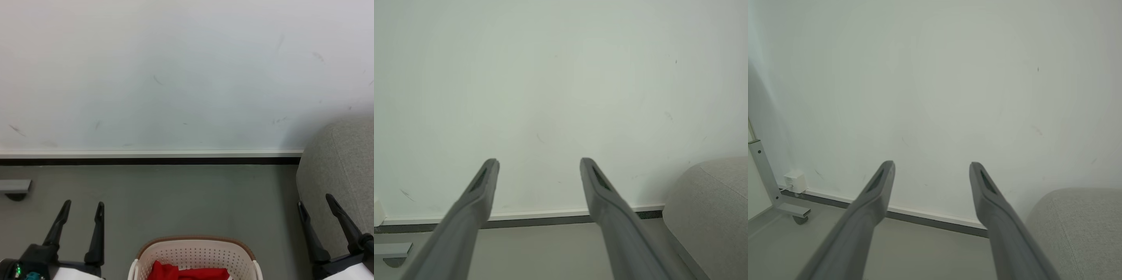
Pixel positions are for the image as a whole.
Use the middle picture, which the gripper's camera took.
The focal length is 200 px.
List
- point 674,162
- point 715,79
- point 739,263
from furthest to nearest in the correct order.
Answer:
point 674,162 → point 715,79 → point 739,263

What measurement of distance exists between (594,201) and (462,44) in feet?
1.875

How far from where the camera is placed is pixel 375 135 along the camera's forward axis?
529 millimetres

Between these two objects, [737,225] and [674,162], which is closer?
[737,225]

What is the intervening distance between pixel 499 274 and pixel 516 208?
223 mm

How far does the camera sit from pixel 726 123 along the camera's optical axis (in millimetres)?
752

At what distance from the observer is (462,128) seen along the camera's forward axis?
577mm

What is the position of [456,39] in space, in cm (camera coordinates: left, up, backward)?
(27.5, 26.6, -49.5)

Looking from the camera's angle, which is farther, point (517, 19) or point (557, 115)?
point (557, 115)

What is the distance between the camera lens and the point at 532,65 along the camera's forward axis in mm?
558

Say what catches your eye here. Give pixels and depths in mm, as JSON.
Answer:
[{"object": "wall", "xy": [534, 75], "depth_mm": 567}]

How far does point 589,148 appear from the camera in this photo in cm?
68.6

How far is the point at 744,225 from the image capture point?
1.506ft

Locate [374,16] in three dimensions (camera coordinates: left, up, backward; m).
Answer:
(0.469, 0.317, -0.434)

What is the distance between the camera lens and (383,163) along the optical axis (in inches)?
22.17

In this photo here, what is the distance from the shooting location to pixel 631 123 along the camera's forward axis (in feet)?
2.235

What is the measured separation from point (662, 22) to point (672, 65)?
12.6 centimetres

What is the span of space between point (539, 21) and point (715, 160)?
63.8cm
